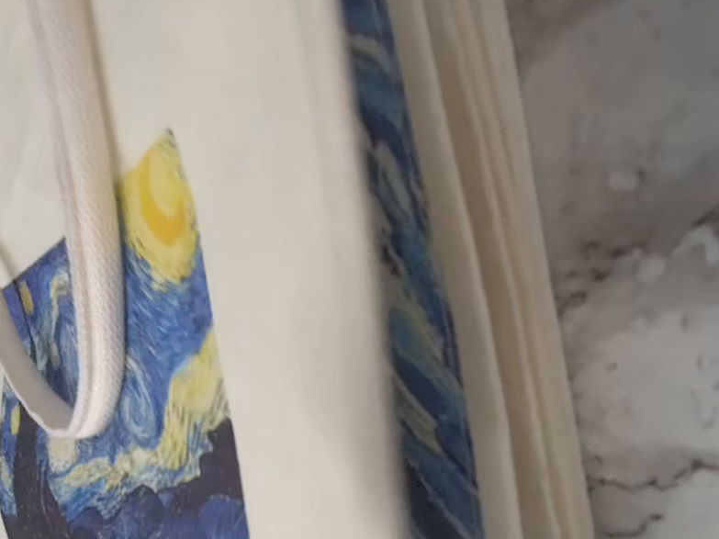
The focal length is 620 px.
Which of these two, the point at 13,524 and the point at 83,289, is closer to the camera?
the point at 83,289

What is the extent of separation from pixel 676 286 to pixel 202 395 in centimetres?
10.8

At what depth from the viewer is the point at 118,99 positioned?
156mm

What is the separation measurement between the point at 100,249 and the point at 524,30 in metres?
0.120

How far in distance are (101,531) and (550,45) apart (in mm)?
206

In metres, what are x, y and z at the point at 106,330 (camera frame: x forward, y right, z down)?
(0.180, -0.078, 0.017)

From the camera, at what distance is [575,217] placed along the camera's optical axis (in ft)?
0.506

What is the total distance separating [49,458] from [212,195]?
17.7 centimetres

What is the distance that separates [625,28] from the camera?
14.5 centimetres

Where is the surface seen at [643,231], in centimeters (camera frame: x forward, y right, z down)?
(14.5, 5.8, -0.6)

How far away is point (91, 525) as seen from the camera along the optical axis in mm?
221

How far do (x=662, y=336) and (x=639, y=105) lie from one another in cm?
4.5

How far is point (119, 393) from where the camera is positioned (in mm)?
191

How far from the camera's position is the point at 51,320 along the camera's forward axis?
9.23 inches

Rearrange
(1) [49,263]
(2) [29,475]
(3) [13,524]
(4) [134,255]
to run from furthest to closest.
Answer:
(3) [13,524] > (2) [29,475] > (1) [49,263] > (4) [134,255]

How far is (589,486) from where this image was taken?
157 mm

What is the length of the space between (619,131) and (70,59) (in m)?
0.131

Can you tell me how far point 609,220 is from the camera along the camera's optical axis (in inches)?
5.88

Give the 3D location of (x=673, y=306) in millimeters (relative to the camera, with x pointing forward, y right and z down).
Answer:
(143, 64, 9)

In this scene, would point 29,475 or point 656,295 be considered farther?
point 29,475

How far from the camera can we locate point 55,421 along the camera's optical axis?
8.86 inches

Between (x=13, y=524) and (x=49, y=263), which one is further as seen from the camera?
(x=13, y=524)

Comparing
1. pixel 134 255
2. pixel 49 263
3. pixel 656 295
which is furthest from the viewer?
pixel 49 263
